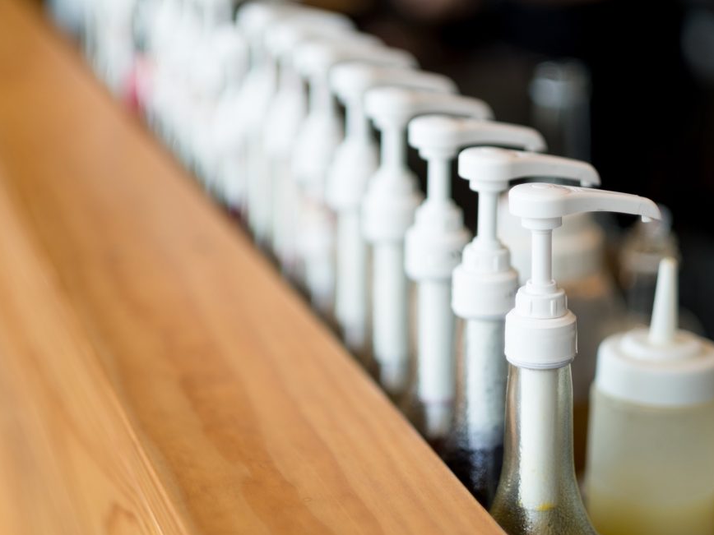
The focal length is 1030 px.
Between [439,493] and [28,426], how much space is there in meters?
0.53

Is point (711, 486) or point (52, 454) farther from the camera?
point (52, 454)

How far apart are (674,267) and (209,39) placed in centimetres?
65

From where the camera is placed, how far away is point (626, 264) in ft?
3.51

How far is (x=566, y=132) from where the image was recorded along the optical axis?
163 cm

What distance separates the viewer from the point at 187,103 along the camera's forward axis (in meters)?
1.15

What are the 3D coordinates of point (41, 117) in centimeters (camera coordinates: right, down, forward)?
(-40, -19, 132)

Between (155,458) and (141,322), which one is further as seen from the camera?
(141,322)

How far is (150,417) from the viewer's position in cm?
56

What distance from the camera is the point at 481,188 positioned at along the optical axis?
0.47 metres

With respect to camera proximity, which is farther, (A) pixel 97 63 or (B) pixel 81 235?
(A) pixel 97 63

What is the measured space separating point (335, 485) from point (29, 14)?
6.12 ft

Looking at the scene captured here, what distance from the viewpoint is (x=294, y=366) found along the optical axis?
2.02 ft

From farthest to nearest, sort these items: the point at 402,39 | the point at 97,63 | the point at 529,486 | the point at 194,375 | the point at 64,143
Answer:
1. the point at 402,39
2. the point at 97,63
3. the point at 64,143
4. the point at 194,375
5. the point at 529,486

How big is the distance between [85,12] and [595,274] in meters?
1.56

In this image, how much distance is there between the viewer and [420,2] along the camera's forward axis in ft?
11.4

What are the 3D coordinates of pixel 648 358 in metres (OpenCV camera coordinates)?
(0.15, 0.05, 0.53)

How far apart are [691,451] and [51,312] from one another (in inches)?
18.0

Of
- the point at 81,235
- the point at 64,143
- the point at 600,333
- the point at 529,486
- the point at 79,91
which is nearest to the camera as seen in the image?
the point at 529,486

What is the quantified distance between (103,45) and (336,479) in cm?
147

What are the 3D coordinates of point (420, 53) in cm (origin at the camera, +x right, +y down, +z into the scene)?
(19, -65, 314)

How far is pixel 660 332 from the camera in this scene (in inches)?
21.0

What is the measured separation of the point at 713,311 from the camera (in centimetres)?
213
